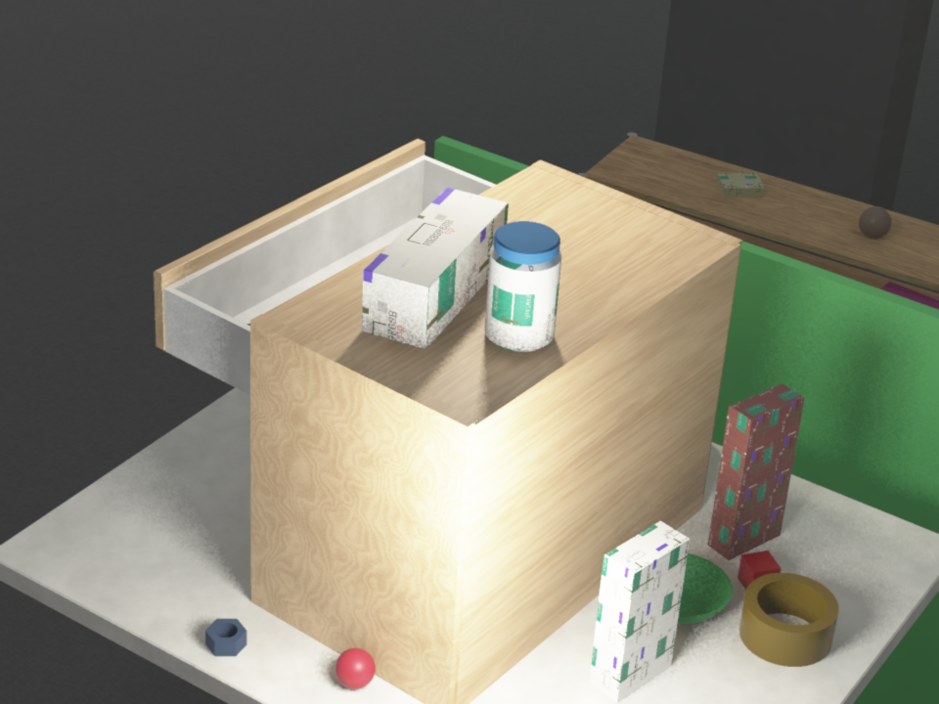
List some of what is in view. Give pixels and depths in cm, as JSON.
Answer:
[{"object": "box", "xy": [431, 268], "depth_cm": 193.1}]

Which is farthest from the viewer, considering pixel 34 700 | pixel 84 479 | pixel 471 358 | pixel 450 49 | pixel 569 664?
pixel 450 49

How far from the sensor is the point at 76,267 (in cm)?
450.9

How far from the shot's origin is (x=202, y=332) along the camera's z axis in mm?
2069

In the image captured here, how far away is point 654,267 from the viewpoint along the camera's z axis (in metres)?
2.105

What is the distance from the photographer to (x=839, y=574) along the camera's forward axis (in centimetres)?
226.4

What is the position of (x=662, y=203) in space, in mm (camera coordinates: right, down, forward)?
(347, -266, 3500)

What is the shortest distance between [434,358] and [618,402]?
239 millimetres

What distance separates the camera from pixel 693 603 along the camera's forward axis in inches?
86.51

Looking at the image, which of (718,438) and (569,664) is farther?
(718,438)

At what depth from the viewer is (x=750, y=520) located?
2262 mm

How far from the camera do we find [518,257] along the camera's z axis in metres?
1.885

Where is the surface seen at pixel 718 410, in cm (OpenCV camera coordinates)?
(34.1, 8.0, 267.7)

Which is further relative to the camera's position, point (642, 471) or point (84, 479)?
point (84, 479)

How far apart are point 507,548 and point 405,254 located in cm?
31.5

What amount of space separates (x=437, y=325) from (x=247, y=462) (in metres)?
0.520

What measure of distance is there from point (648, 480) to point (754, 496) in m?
0.134

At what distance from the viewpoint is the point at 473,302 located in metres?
2.021
